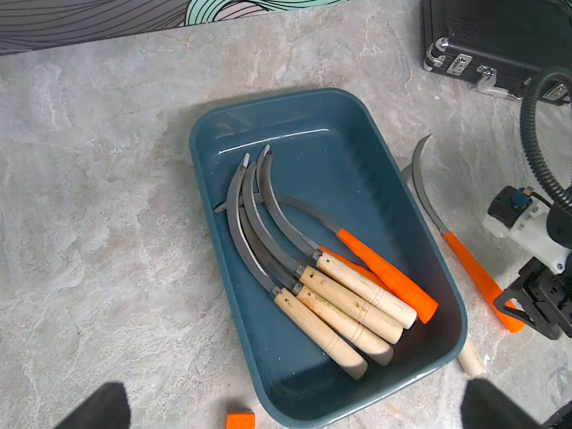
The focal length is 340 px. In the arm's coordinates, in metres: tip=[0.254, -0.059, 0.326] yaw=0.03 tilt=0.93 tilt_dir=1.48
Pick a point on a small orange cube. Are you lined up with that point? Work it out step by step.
Small orange cube: pixel (241, 423)
Going straight down, the gripper lands at: (252, 377)
Offset right in the image ≈ -0.006 m
Offset up in the image ≈ -0.038 m
Image right, in the arm's axes = (cos(yaw), sin(yaw)) = (cos(0.03), sin(0.03)) = (1.000, 0.030)
Image up, in the arm's axes = (-sin(yaw), cos(yaw)) = (-0.030, 1.000)
Move = offset right * image right + offset up * image up = -0.006 * (1.000, 0.030) + (-0.038) * (-0.030, 1.000) = (-0.005, -0.038) m
Target = tip + move = (0.254, -0.059) + (-0.005, -0.038) = (0.249, -0.097) m
Length of the move = sqrt((-0.005)^2 + (-0.038)^2) = 0.038 m
Lined up (within 0.02 m)? 0.038 >= 0.02, so no
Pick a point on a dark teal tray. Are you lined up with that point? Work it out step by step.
Dark teal tray: pixel (336, 168)
Going straight down, the gripper lands at: (252, 377)
Offset right in the image ≈ 0.113 m
Offset up in the image ≈ 0.257 m
Image right, in the arm's axes = (cos(yaw), sin(yaw)) = (cos(0.03), sin(0.03)) = (1.000, 0.030)
Image up, in the arm's axes = (-sin(yaw), cos(yaw)) = (-0.030, 1.000)
Move = offset right * image right + offset up * image up = 0.113 * (1.000, 0.030) + 0.257 * (-0.030, 1.000) = (0.105, 0.260) m
Target = tip + move = (0.254, -0.059) + (0.105, 0.260) = (0.359, 0.201) m
Length of the move = sqrt(0.105^2 + 0.260^2) = 0.280 m
Lined up (within 0.02 m)? 0.280 >= 0.02, so no
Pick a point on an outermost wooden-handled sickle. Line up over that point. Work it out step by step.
Outermost wooden-handled sickle: pixel (302, 315)
Going straight down, the gripper lands at: (252, 377)
Offset right in the image ≈ 0.059 m
Offset up in the image ≈ 0.061 m
Image right, in the arm's axes = (cos(yaw), sin(yaw)) = (cos(0.03), sin(0.03)) = (1.000, 0.030)
Image up, in the arm's axes = (-sin(yaw), cos(yaw)) = (-0.030, 1.000)
Move = offset right * image right + offset up * image up = 0.059 * (1.000, 0.030) + 0.061 * (-0.030, 1.000) = (0.057, 0.063) m
Target = tip + move = (0.254, -0.059) + (0.057, 0.063) = (0.311, 0.004) m
Length of the move = sqrt(0.057^2 + 0.063^2) = 0.085 m
Already lined up (within 0.02 m)? 0.085 >= 0.02, so no
